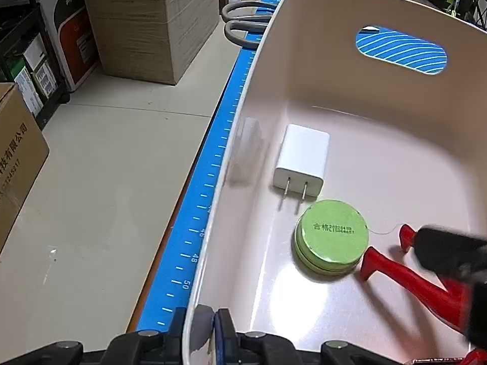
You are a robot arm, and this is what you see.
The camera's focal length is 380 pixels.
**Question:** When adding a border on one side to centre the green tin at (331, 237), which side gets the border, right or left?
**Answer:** right

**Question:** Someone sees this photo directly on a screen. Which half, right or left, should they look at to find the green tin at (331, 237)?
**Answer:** right

